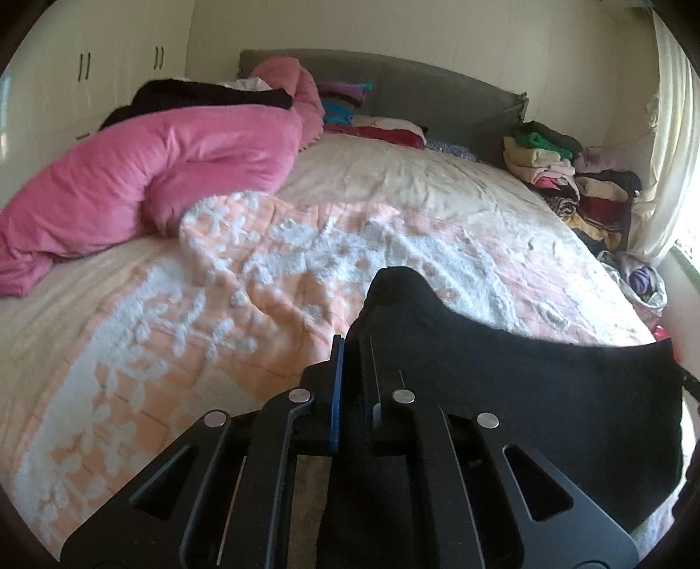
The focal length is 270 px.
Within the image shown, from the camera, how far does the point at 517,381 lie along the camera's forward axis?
0.183 metres

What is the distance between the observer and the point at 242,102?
519mm

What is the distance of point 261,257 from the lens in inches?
12.69

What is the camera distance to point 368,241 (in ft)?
1.267

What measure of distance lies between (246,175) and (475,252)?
415 millimetres

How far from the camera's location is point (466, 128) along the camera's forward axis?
1.481 meters

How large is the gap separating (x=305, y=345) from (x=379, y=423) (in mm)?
146

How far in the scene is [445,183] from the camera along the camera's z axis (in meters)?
0.809

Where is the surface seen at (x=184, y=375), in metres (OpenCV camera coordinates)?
(-0.130, 0.076, 0.174)

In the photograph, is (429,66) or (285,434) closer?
(285,434)

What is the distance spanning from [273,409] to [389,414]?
3.5 centimetres

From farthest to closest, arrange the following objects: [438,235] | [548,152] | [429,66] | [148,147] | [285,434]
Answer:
[429,66]
[548,152]
[438,235]
[148,147]
[285,434]

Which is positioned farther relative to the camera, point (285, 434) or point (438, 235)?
point (438, 235)

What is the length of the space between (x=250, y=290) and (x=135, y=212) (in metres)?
0.272

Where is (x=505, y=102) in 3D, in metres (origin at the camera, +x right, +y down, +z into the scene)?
(1.097, -1.237, 1.348)

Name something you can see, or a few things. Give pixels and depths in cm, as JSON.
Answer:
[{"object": "pink duvet", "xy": [166, 175], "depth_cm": 33.4}, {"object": "black garment", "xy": [503, 394], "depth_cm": 17.2}]

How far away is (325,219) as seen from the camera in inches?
16.49

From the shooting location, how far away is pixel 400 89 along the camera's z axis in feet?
4.652
